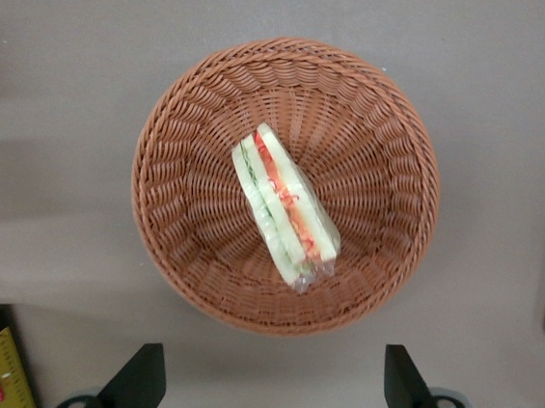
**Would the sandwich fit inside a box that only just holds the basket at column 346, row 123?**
yes

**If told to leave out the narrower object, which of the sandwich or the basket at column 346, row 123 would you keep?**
the basket

